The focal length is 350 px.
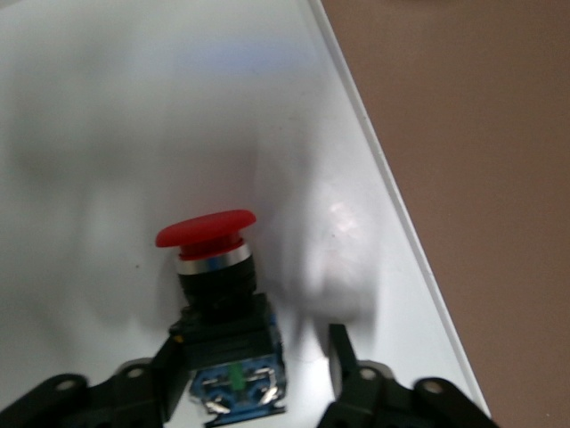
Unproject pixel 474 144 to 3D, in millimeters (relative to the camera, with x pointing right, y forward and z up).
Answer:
(96, 175, 36)

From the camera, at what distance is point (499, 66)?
0.568 feet

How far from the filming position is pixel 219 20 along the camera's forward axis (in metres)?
0.15

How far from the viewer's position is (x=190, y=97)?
0.500ft

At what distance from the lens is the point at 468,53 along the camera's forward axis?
17.3cm

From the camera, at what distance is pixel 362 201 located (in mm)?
160

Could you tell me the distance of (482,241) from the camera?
17.8 cm

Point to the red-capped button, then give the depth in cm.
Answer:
(217, 294), 13.5 cm

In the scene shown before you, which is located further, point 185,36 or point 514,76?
point 514,76

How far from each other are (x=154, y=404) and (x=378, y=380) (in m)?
0.07

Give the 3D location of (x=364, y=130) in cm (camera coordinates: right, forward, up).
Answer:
(3.5, 15.7, 3.9)

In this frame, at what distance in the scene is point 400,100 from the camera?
6.70 inches

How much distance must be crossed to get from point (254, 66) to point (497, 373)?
0.653 ft

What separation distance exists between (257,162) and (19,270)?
0.12 metres

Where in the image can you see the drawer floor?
(134, 135)

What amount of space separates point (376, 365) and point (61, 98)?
17.2cm

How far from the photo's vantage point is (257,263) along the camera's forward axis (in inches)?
6.30
